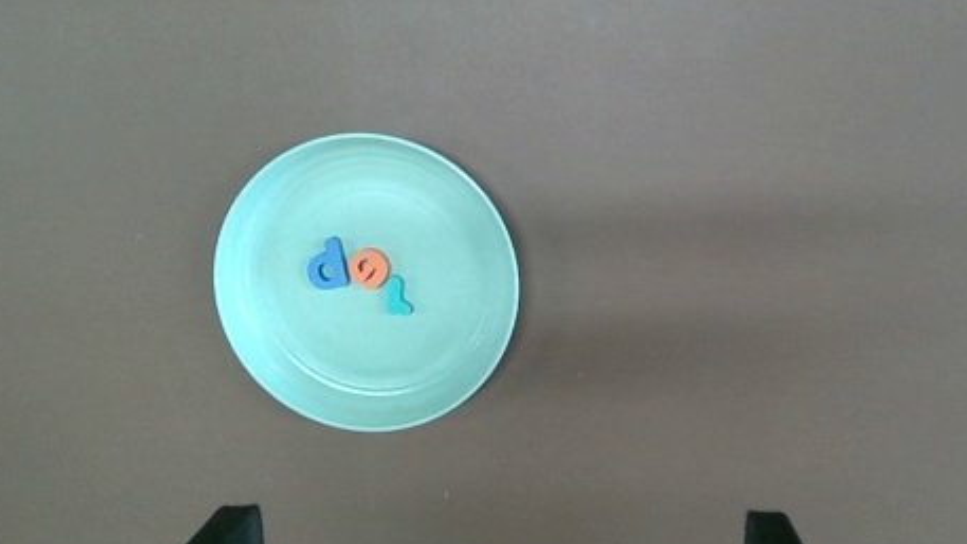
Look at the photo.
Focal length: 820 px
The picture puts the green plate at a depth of 0.557 meters.
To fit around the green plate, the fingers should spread 0.200 meters.
